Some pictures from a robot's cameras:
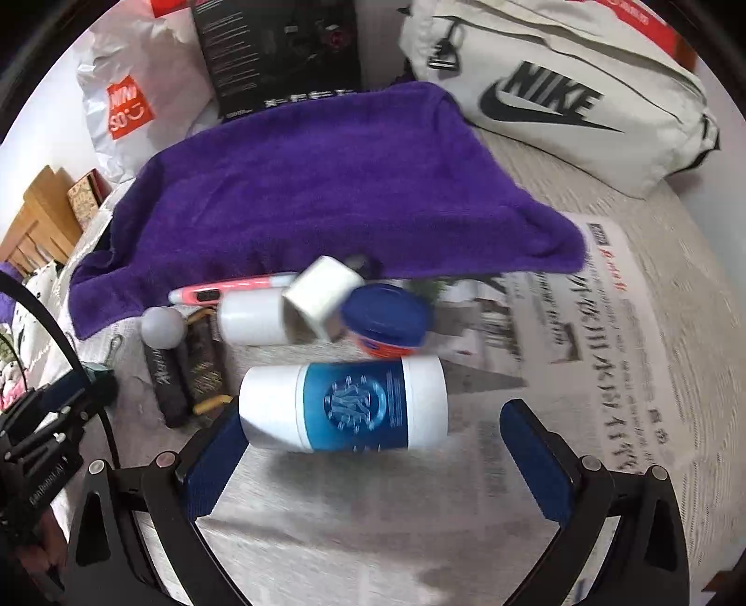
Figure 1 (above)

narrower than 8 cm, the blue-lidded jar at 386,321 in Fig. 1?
yes
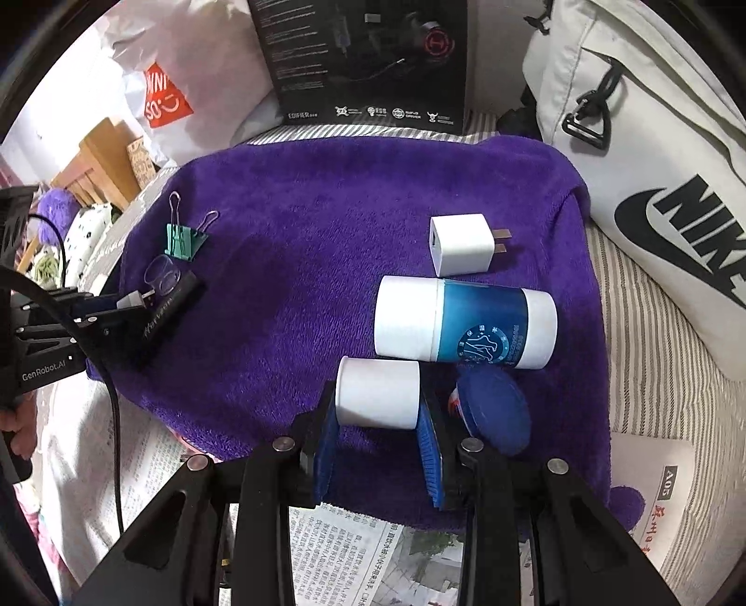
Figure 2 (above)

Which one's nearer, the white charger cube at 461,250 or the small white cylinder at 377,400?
the small white cylinder
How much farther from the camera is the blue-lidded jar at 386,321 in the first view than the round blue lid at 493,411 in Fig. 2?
2 cm
